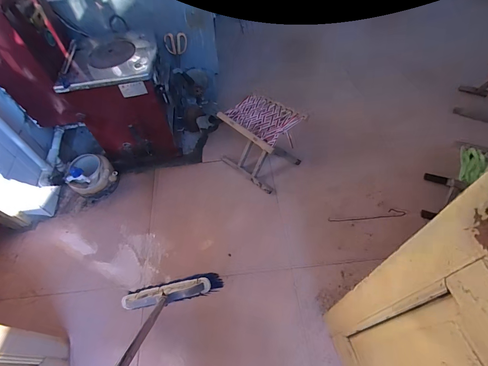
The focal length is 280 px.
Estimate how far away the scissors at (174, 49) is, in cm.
144.9
